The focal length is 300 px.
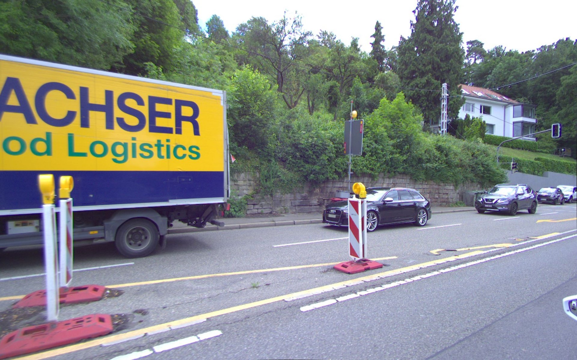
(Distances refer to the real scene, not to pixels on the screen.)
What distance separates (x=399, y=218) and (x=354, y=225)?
6427mm

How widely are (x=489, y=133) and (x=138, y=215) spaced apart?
51.2 meters

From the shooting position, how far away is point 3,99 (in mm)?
4695

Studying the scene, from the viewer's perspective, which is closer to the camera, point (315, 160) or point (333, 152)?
point (315, 160)

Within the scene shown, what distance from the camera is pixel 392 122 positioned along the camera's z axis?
18.6 m

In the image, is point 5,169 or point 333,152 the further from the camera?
point 333,152

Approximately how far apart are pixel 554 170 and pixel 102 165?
45.6 m

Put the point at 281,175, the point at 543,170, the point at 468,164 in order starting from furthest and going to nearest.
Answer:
the point at 543,170 > the point at 468,164 > the point at 281,175

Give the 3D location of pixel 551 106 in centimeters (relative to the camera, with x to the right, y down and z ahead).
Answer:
(5123, -1441, 5811)

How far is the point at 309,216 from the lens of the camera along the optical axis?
39.3 ft

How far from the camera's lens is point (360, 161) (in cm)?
1553

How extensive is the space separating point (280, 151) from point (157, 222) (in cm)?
877

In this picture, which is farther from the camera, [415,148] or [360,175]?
[415,148]

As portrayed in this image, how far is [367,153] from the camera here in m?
15.9

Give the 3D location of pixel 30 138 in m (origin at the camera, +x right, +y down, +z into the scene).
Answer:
(-4.31, -0.69, 4.90)

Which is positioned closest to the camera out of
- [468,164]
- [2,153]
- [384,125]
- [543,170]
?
[2,153]

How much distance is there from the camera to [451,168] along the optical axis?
20.6 m

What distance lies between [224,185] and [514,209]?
18.8 metres

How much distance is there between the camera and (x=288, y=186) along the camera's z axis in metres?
13.4

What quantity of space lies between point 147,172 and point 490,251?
779 cm

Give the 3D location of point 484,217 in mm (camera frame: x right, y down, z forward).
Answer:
(9188, 1591, 14004)

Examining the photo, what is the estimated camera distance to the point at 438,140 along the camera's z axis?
20295 mm

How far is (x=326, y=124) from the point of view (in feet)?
49.0
